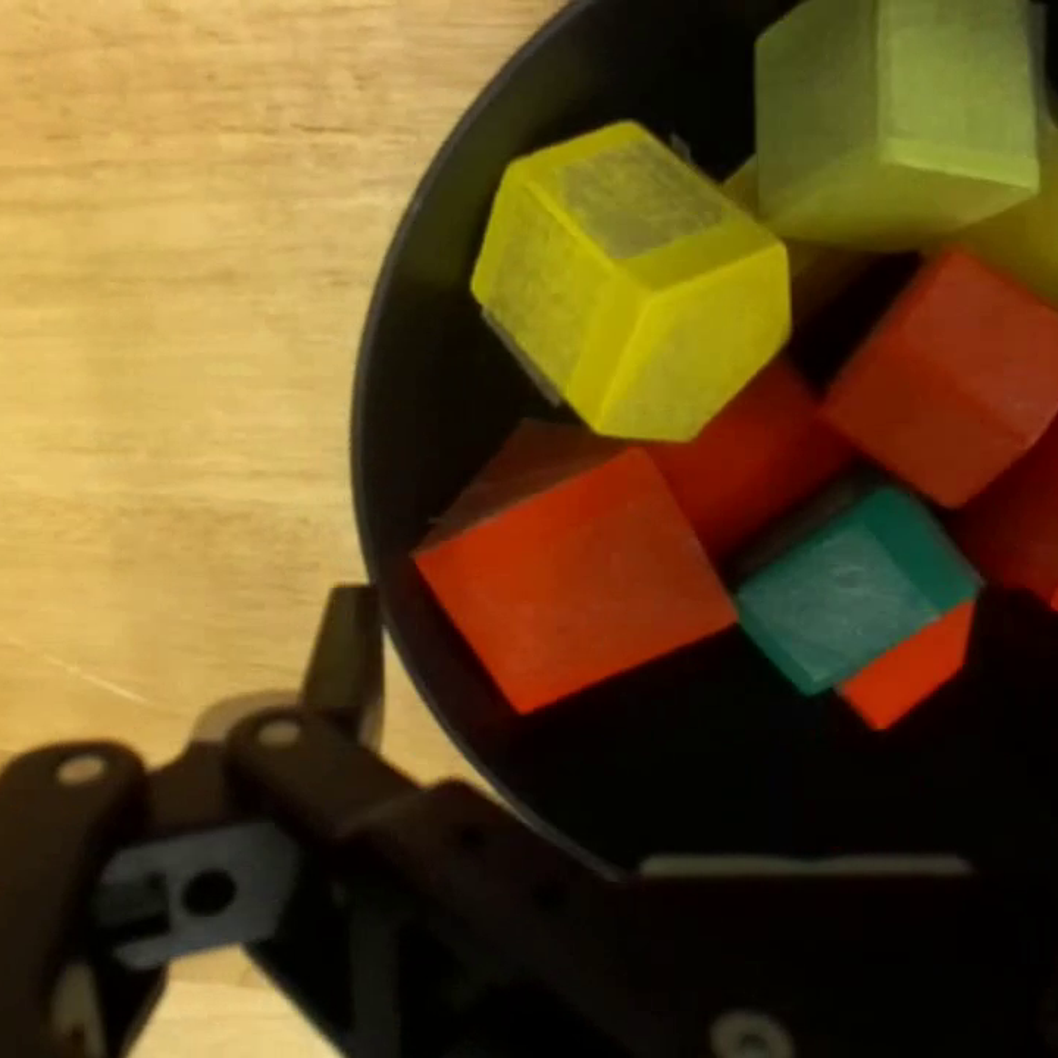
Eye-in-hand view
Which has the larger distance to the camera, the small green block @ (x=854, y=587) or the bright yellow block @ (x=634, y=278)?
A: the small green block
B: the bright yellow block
A
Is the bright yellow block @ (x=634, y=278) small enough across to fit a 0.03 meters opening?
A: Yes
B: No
B
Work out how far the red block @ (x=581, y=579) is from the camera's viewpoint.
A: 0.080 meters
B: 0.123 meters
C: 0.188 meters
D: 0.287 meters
C
